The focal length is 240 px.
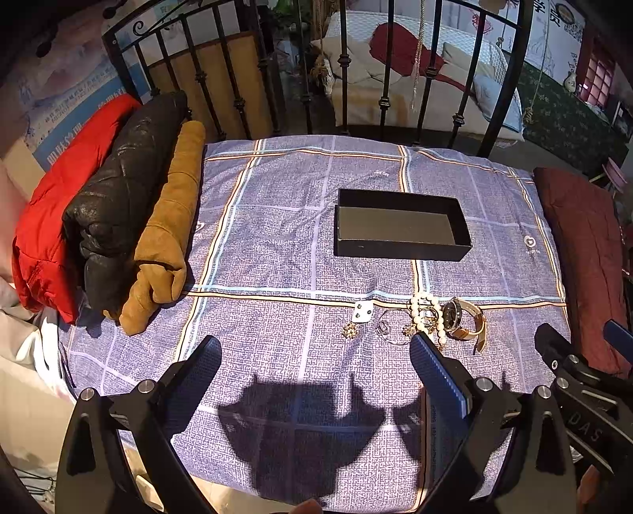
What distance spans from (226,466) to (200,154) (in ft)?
1.779

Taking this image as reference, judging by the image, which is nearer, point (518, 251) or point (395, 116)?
point (518, 251)

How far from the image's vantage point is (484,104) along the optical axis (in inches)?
32.26

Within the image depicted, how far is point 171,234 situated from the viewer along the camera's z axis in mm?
294

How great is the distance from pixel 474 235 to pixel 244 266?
37.6 centimetres

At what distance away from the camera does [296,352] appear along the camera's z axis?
27.4 cm

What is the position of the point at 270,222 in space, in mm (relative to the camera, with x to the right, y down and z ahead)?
(-71, -69, 374)

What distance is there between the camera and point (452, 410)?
64 millimetres

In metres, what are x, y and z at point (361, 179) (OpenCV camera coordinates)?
(0.079, -0.151, 0.400)

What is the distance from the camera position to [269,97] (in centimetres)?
60.2

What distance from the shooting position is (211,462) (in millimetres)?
195

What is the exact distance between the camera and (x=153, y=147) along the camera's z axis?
29.0cm

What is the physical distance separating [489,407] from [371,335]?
9.14 inches

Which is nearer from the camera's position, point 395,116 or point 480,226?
point 480,226

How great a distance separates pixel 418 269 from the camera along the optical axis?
330 millimetres

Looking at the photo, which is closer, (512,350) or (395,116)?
(512,350)

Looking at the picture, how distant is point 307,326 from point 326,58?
4.245 feet
